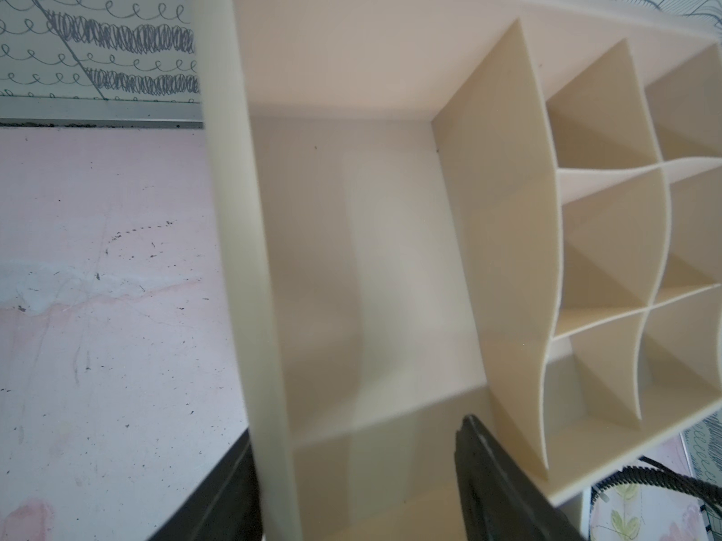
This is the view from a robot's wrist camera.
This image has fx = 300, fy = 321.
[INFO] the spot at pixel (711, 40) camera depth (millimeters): 120
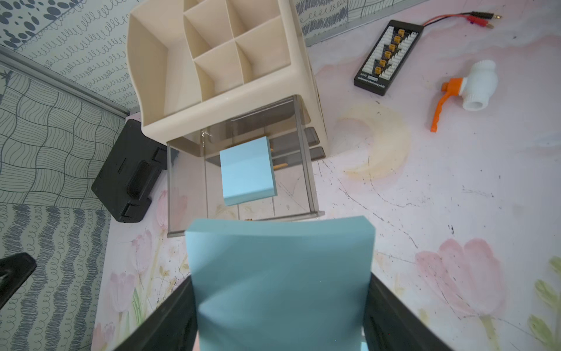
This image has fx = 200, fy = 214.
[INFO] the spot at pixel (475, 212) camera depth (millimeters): 308
